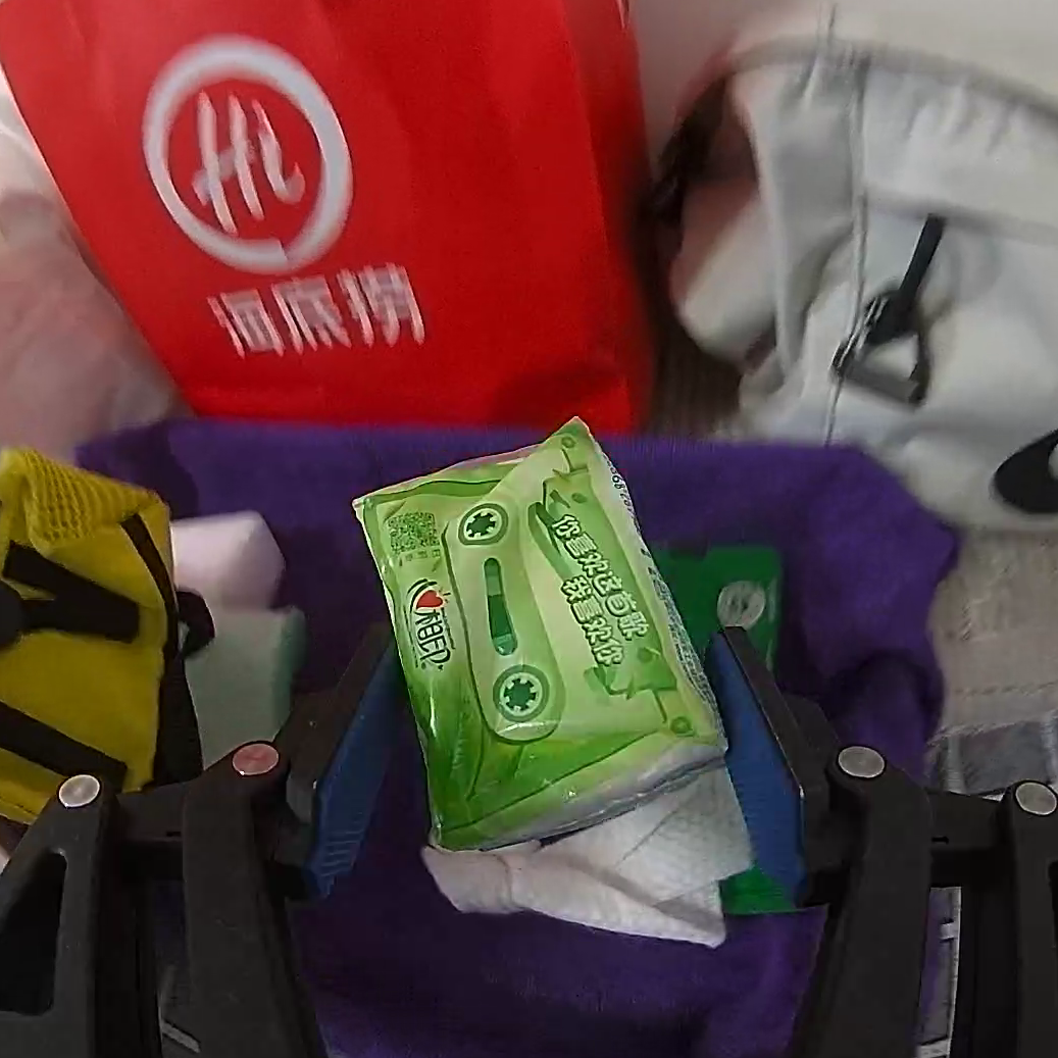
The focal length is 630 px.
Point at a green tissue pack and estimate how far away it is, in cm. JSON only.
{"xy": [559, 697], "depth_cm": 9.8}
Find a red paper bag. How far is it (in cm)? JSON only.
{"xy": [328, 80], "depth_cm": 14.6}
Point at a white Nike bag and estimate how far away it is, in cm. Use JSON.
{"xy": [991, 278], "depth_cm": 15.0}
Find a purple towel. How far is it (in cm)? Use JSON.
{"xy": [497, 1009], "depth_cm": 12.8}
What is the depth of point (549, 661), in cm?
10.2
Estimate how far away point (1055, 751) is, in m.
0.145
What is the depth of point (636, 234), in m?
0.216
